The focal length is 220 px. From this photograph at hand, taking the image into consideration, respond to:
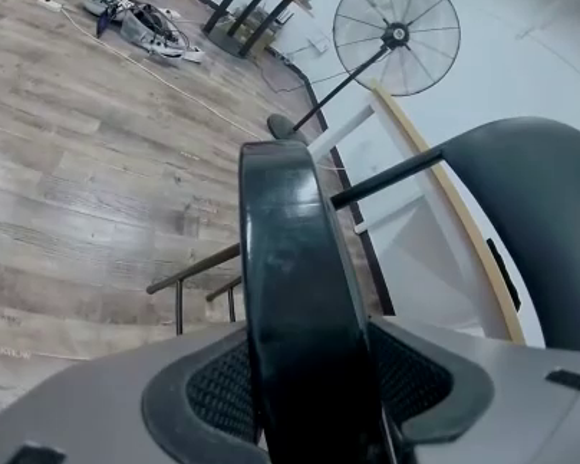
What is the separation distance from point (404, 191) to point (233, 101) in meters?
1.41

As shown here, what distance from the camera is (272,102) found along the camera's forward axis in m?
1.74

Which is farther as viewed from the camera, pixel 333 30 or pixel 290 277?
pixel 333 30

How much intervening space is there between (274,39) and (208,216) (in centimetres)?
275.2

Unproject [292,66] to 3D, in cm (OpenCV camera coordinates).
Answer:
(-2.8, -241.2, 268.9)

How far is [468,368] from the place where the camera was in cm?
5.6

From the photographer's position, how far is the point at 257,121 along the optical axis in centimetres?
143.6

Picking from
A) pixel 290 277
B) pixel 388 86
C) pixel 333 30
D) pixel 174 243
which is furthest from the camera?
pixel 388 86

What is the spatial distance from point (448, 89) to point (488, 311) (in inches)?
74.90

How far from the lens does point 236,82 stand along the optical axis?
1482 millimetres

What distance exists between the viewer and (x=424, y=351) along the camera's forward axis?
67mm

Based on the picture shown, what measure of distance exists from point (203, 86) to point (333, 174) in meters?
1.25

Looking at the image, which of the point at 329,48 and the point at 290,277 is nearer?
the point at 290,277

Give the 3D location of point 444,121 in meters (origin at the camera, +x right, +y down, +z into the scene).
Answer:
(1.201, -0.874, 1.325)

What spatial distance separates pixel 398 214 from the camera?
1495mm

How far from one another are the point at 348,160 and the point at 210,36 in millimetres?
1777

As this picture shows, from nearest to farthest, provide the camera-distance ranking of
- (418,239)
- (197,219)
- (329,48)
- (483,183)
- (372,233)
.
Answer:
1. (483,183)
2. (197,219)
3. (418,239)
4. (372,233)
5. (329,48)

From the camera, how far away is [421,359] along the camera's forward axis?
0.218 feet

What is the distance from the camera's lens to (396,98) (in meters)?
1.67

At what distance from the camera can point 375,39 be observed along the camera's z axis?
3.238ft

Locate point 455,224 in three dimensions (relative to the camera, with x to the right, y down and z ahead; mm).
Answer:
(368, -12, 401)

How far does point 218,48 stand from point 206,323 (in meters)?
2.17

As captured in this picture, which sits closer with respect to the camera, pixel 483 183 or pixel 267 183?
pixel 267 183
